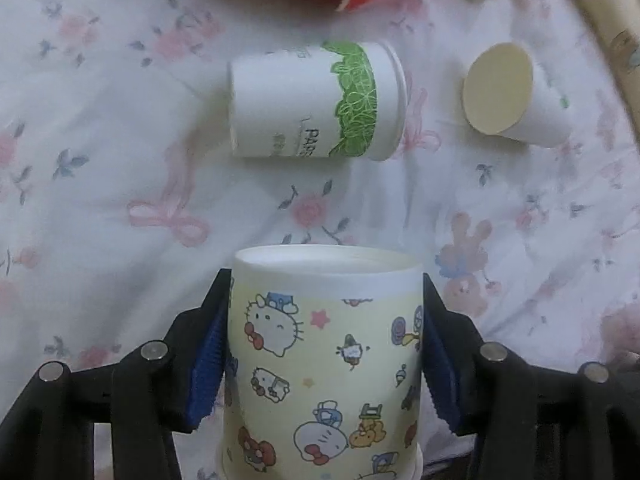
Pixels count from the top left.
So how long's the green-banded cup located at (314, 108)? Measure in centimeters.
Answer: 8.6
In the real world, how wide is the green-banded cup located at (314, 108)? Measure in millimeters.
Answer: 58
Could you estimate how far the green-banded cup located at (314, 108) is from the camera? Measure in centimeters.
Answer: 17.0
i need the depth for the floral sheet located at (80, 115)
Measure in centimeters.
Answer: 17.7
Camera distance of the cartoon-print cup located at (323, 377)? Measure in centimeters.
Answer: 7.4
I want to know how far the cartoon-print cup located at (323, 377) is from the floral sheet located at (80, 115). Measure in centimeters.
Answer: 19.3
